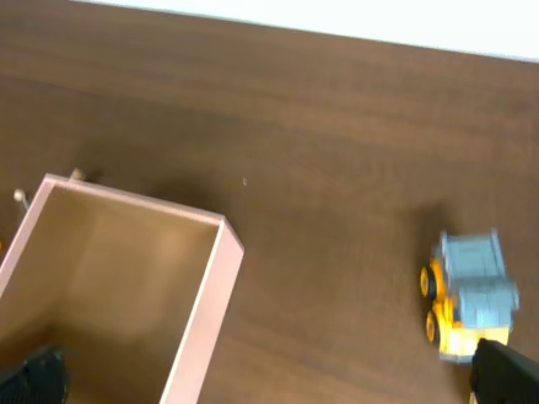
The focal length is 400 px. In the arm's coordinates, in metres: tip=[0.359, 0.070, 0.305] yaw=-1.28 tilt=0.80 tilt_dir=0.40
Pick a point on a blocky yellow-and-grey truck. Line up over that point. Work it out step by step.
Blocky yellow-and-grey truck: pixel (473, 295)
Spot straight below the gripper: (298, 371)
Gap right in the picture ≈ 0.143 m
Gap up in the picture ≈ 0.057 m
Picture right, in the arm's axes = (cos(yaw), sin(yaw)) = (cos(-1.28), sin(-1.28)) = (0.287, -0.958)
Picture up, in the arm's axes = (-sin(yaw), cos(yaw)) = (0.958, 0.287)
Move = gap right × picture right + gap up × picture up = 0.143 × (0.287, -0.958) + 0.057 × (0.958, 0.287) = (0.096, -0.121) m
New position = tip + move = (0.359, 0.070) + (0.096, -0.121) = (0.455, -0.051) m
Length of the move = √(0.096² + (-0.121)²) = 0.154 m
Lined up before the move (within 0.02 m)? 0.154 ≥ 0.02, so no
